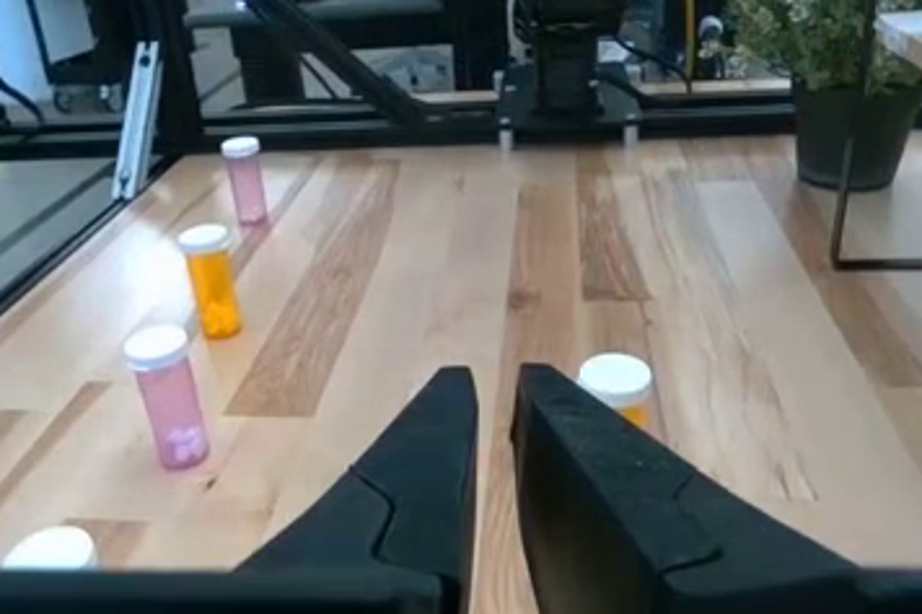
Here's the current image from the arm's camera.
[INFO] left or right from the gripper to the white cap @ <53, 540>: Left.
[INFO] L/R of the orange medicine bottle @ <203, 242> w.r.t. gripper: Left.
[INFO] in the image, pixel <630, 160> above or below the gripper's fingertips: Above.
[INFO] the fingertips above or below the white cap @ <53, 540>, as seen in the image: Above.
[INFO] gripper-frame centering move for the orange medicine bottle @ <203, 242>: Left: 0.132 m / down: 0.099 m.
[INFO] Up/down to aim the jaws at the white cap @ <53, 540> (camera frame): Down.
